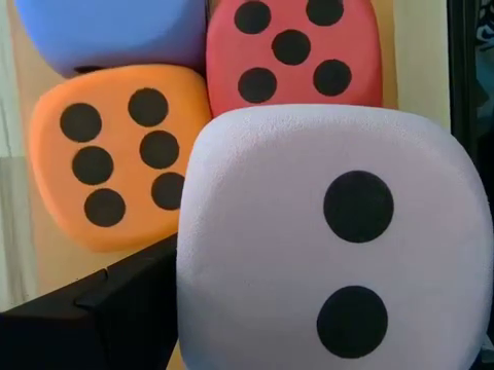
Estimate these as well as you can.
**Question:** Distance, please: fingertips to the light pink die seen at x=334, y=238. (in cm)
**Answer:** 2.7 cm

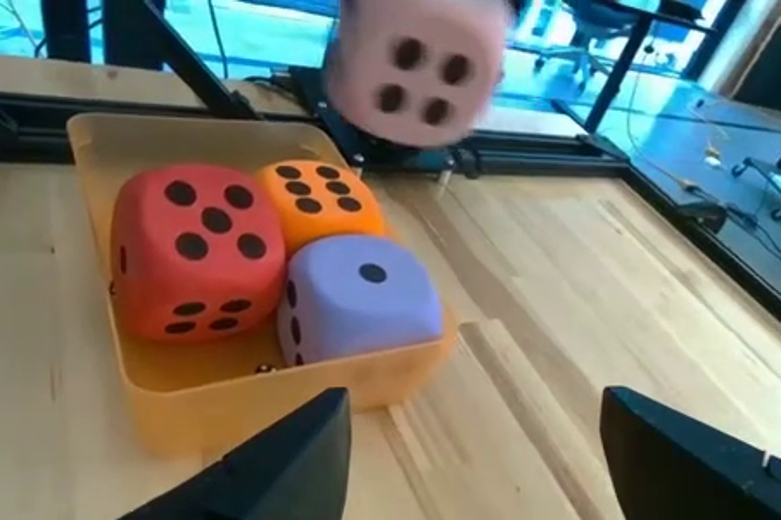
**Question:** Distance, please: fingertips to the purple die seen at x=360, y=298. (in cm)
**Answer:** 20.8 cm

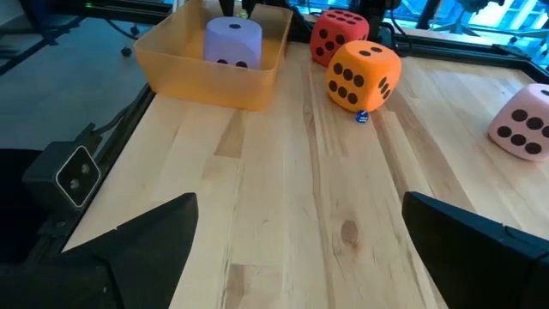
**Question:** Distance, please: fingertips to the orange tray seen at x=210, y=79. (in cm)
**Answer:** 29.5 cm

